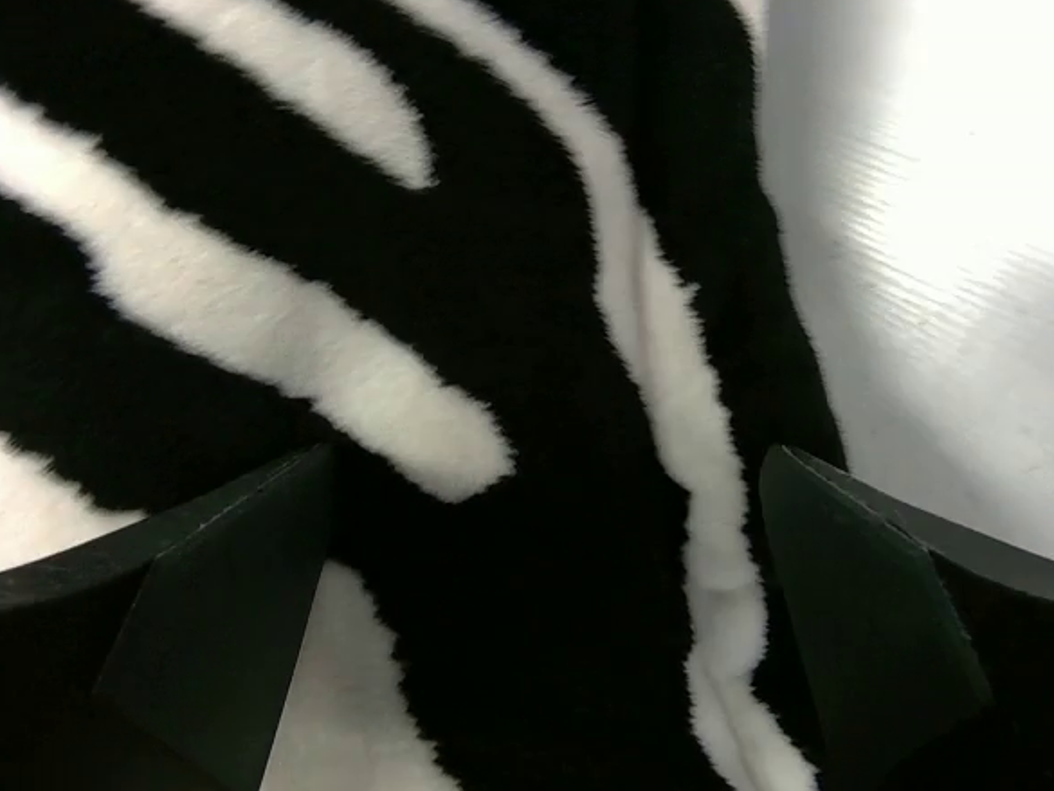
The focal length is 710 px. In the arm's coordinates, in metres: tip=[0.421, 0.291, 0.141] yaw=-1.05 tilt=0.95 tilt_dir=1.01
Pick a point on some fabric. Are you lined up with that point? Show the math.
Fabric: at (402, 195)
Where the gripper would land if lowered vertically: (535, 445)
Gap right in the image: about -0.018 m
Gap up in the image: about 0.051 m
Image right, in the arm's axes = (cos(yaw), sin(yaw)) = (cos(-1.05), sin(-1.05)) = (0.498, -0.867)
Image up, in the arm's axes = (-sin(yaw), cos(yaw)) = (0.867, 0.498)
Move = gap right * image right + gap up * image up = -0.018 * (0.498, -0.867) + 0.051 * (0.867, 0.498) = (0.035, 0.041) m
Target = tip + move = (0.421, 0.291) + (0.035, 0.041) = (0.456, 0.332) m
Length of the move = sqrt(0.035^2 + 0.041^2) = 0.054 m
Lined up (within 0.02 m)? 0.054 >= 0.02, so no
